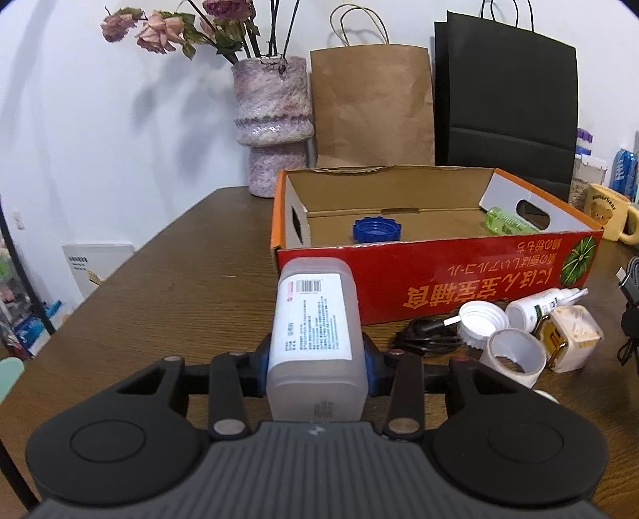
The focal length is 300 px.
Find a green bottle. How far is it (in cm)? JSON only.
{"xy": [500, 222], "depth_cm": 32.9}
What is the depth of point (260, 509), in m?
0.036
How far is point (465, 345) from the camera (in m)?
0.194
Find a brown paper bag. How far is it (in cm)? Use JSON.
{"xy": [371, 92], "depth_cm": 42.6}
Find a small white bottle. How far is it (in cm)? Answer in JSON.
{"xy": [316, 379], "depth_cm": 9.9}
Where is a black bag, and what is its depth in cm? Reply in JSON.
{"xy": [507, 102], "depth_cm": 34.6}
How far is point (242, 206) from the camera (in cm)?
47.2
